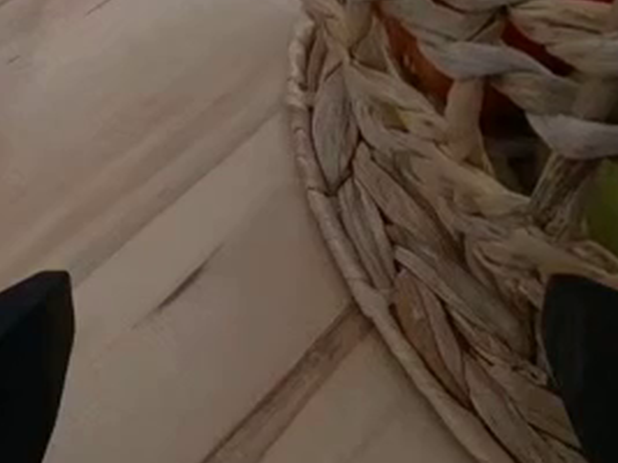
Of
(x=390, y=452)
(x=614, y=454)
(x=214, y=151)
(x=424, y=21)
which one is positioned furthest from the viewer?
(x=214, y=151)

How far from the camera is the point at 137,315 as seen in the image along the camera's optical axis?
0.19 metres

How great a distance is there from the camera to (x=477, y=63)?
0.13 m

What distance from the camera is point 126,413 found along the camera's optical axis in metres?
0.17

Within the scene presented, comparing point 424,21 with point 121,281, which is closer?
point 424,21

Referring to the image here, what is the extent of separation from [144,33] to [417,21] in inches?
5.59

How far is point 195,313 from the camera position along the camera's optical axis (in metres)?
0.19

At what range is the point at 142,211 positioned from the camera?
0.691 feet

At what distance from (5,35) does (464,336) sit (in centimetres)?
18.1

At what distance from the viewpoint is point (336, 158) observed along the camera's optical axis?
8.87 inches

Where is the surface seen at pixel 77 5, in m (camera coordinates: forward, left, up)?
(0.263, 0.084, 0.082)

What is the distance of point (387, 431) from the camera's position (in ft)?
0.59

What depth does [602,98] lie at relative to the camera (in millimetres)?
116

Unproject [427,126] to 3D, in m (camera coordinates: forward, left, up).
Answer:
(0.154, -0.024, 0.022)

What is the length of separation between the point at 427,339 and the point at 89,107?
126 mm

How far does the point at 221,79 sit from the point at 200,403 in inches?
4.47

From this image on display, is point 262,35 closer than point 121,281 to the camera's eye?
No
